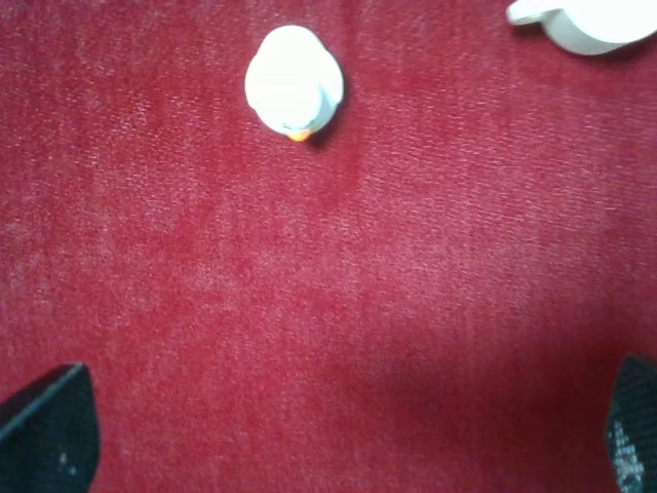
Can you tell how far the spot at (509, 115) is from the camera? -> The spot at (509, 115) has a depth from the camera of 33.0cm.
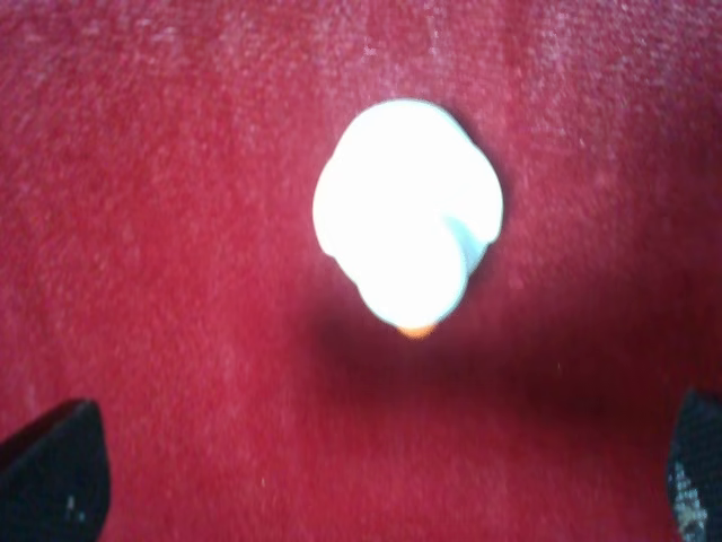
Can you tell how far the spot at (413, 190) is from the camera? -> The spot at (413, 190) has a depth from the camera of 15.7cm.
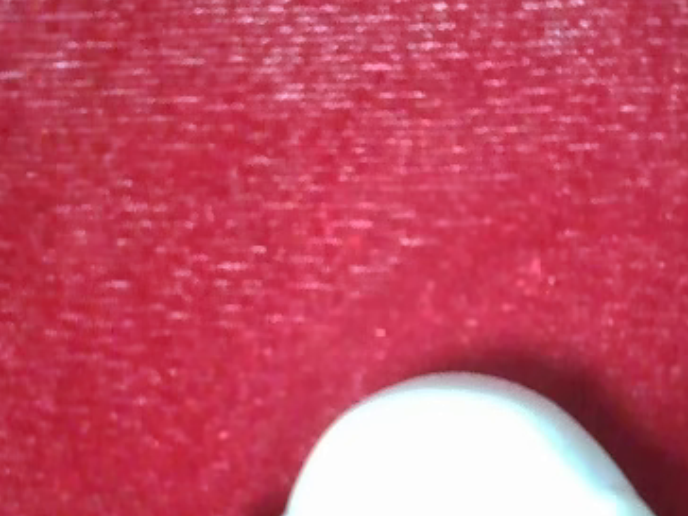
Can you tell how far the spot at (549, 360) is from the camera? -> The spot at (549, 360) has a depth from the camera of 12.5cm.
